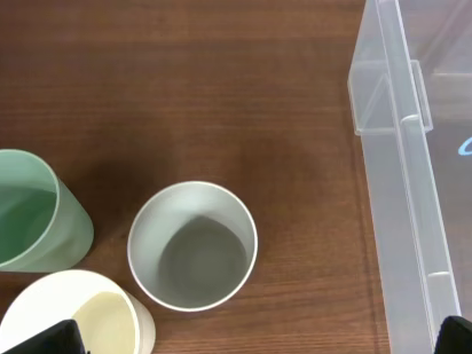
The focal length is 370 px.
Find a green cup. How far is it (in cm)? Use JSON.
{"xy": [7, 221], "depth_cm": 28.2}
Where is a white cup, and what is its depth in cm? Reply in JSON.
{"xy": [193, 238], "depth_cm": 30.0}
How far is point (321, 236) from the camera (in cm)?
31.0
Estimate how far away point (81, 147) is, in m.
0.33
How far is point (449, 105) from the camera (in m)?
0.35
